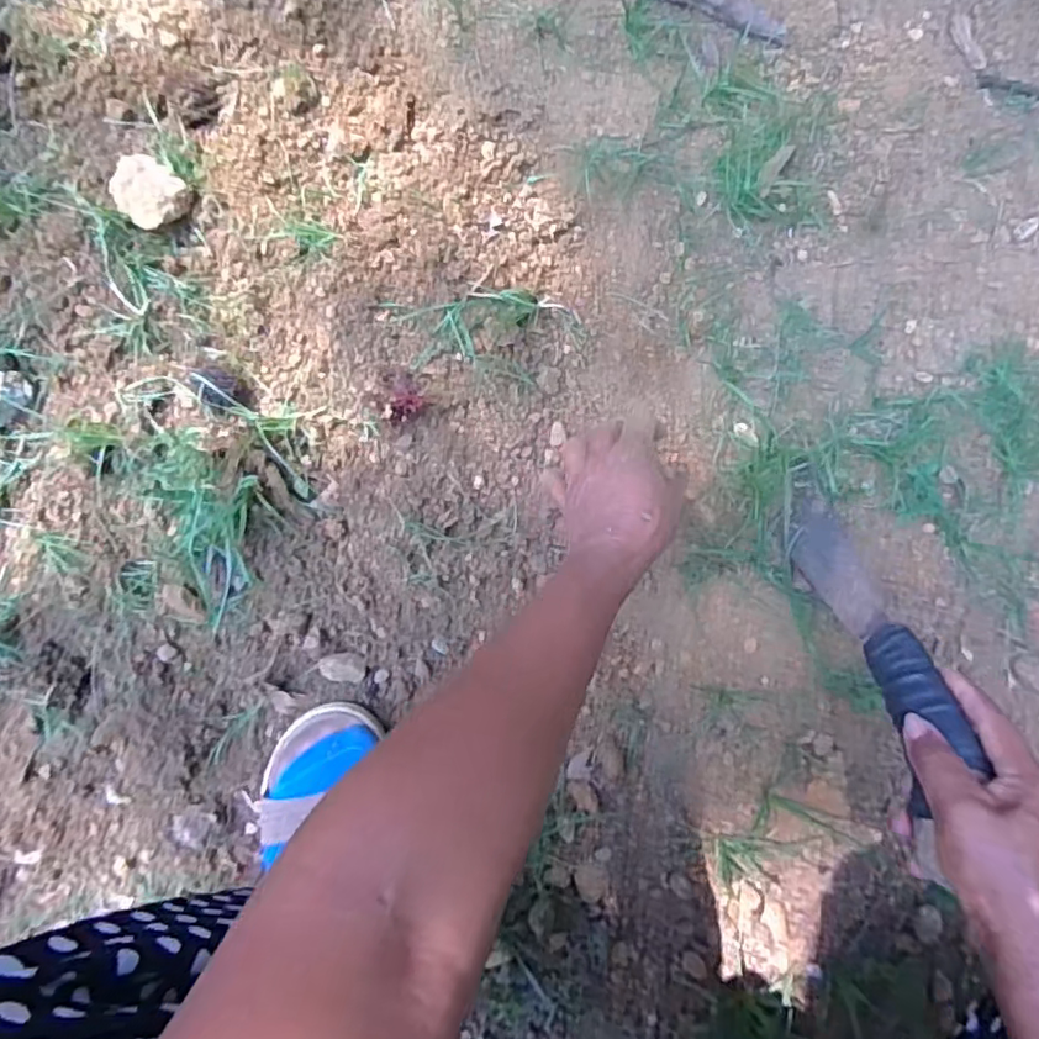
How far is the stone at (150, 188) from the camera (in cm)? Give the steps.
Edge pixels: (119, 158), (182, 219)
True span ≈ 7.4 cm
Span in the image = √((182 - 119)² + (219 - 158)²) = 88 px
Focal length ≈ 710 px
Distance = focal length · true span / span in the image = 710 · 7.4 / 88 = 59.7 cm
